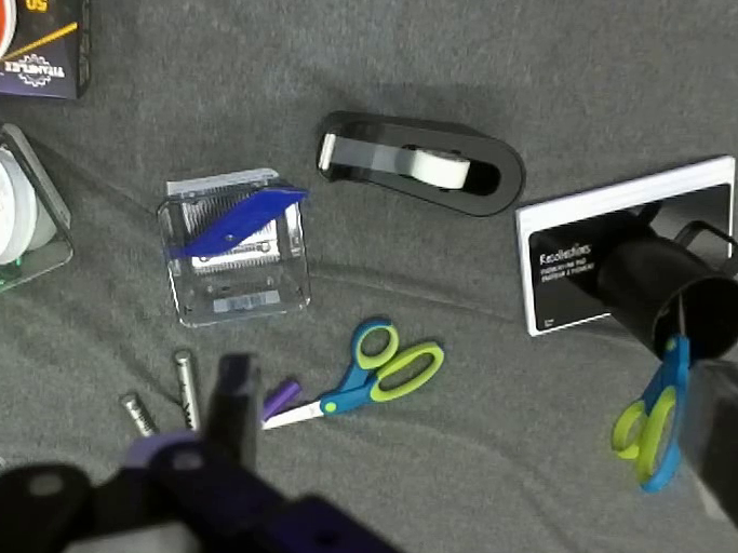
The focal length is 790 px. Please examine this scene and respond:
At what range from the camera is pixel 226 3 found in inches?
23.23

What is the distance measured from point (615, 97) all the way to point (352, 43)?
0.759 ft

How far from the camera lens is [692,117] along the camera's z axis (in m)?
0.707

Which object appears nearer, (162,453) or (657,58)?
(162,453)

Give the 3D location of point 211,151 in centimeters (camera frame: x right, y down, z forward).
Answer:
(-12.6, -9.9, 63.0)

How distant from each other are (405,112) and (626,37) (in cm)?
19.1

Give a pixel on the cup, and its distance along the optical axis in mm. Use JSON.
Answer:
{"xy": [646, 282], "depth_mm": 668}

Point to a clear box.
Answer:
[203, 287]

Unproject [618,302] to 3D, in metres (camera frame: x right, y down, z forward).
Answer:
(0.216, 0.023, 0.697)

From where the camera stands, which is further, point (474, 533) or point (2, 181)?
point (474, 533)

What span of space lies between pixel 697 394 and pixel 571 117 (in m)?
0.557

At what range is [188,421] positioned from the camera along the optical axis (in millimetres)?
718

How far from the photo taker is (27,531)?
9.4cm

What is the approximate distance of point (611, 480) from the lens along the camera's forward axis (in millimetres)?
855

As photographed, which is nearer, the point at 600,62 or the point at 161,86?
the point at 161,86

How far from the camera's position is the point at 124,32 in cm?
58.3

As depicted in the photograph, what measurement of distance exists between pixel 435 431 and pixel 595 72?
0.360m

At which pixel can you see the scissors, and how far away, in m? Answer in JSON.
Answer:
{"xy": [662, 407], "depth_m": 0.627}

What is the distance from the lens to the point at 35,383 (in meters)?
0.674

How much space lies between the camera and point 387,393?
29.31 inches
